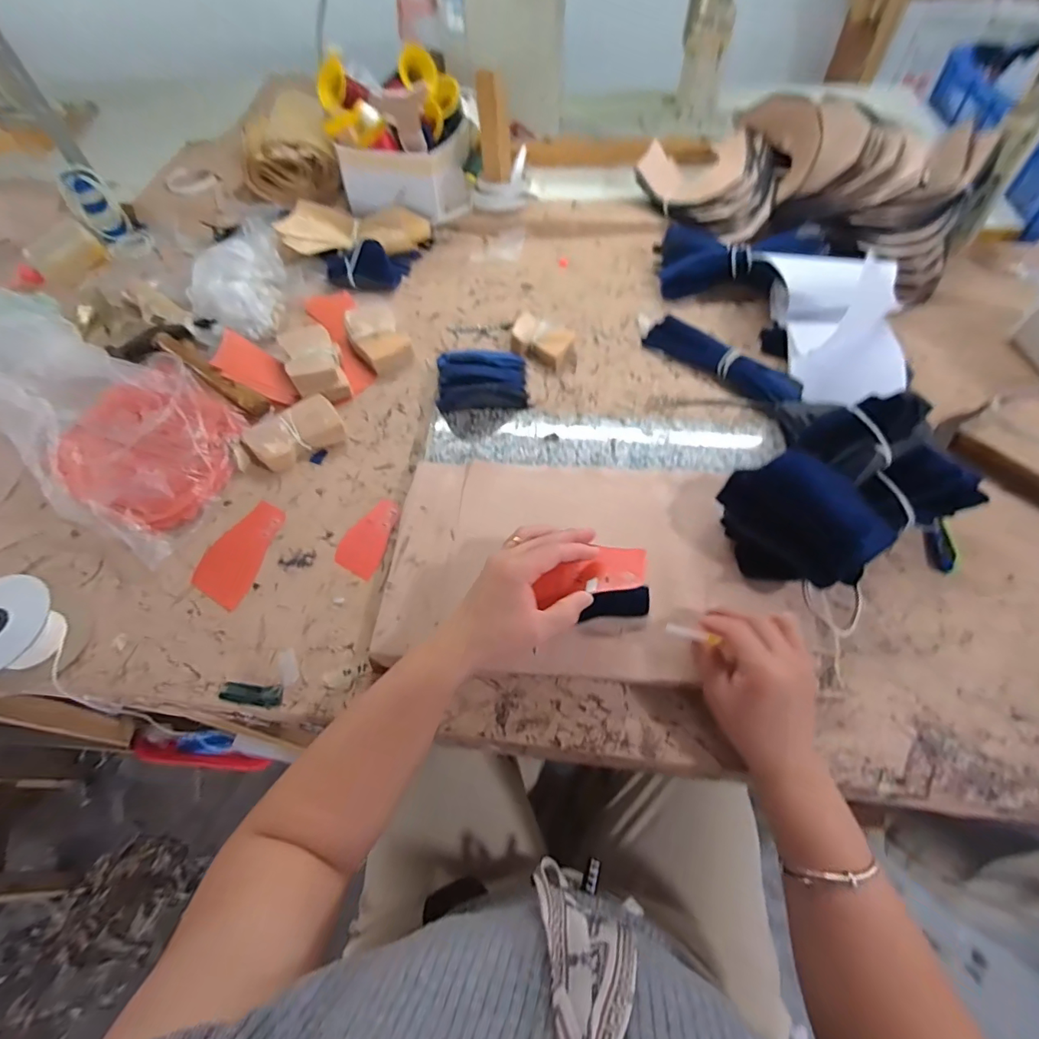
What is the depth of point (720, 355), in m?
0.589
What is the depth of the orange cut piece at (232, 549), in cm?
50.7
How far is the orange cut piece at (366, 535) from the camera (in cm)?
51.0
